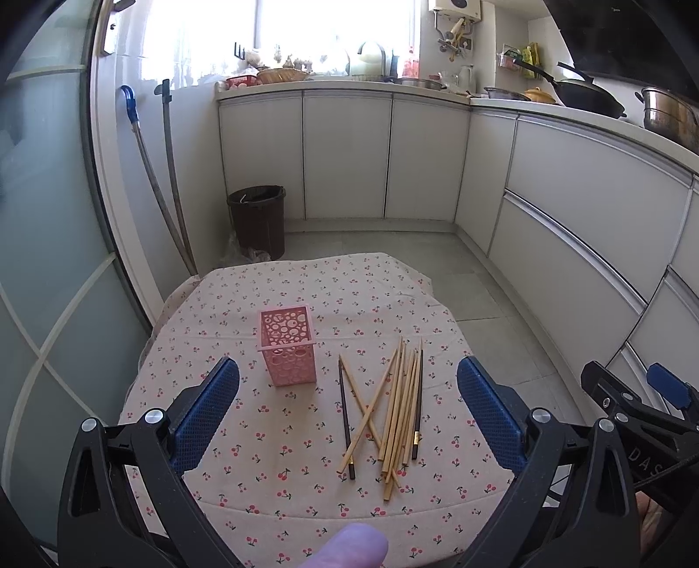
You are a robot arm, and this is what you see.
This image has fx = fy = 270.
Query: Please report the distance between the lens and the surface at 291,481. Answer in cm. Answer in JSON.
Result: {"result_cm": 26.8}
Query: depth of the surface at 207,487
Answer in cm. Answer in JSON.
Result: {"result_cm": 23.9}
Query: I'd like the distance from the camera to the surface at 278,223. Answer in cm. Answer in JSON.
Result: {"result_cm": 110.9}
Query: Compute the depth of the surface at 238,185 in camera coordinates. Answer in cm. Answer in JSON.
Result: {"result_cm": 119.3}
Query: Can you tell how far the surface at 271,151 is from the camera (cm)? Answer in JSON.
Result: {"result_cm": 111.4}
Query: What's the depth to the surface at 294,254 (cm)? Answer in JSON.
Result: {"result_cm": 123.3}
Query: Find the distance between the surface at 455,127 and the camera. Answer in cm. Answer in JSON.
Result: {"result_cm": 108.5}
